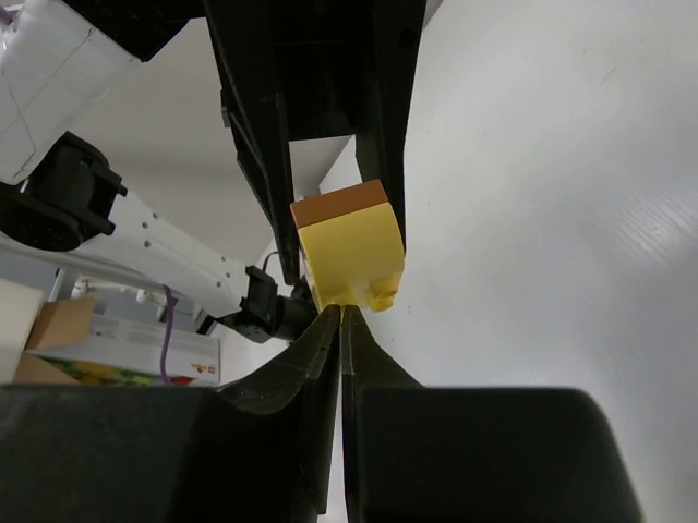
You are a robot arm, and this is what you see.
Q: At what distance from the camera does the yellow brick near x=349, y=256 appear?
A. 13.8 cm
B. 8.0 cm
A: A
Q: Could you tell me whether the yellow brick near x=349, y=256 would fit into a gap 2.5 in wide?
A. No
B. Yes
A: B
